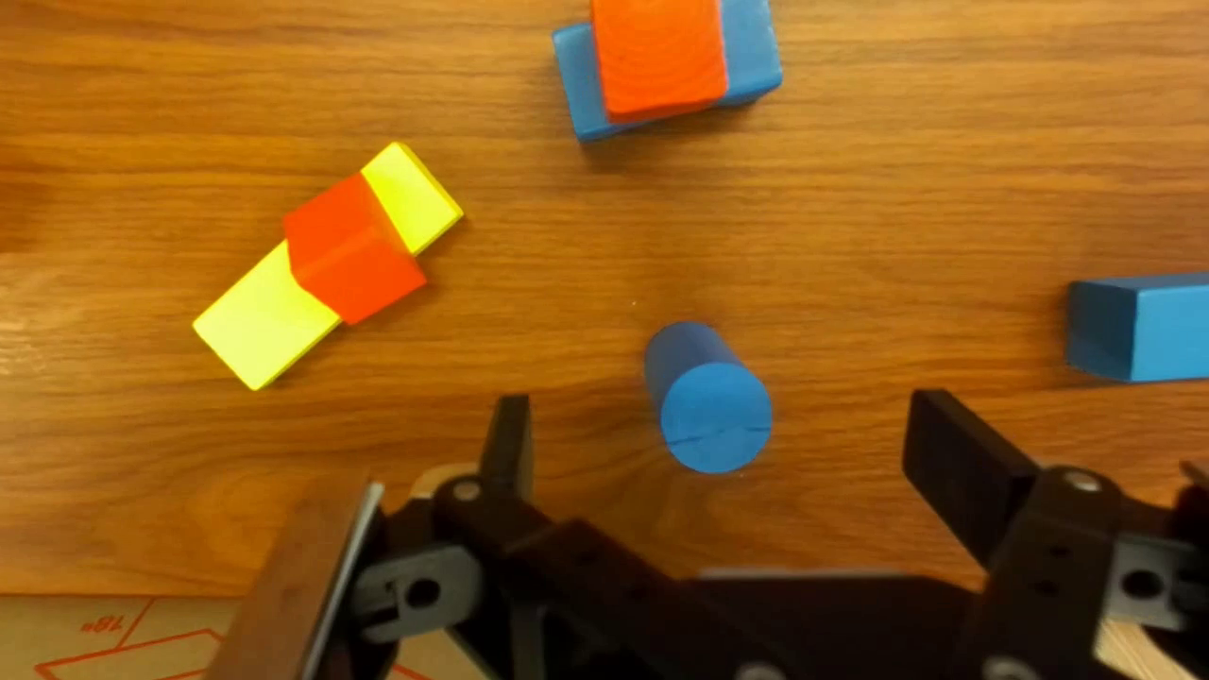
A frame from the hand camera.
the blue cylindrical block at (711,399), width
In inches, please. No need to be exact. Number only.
1
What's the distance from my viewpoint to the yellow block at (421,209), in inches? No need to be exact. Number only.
9
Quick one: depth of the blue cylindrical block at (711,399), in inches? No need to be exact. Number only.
7
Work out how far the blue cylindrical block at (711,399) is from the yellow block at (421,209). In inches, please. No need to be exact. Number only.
4
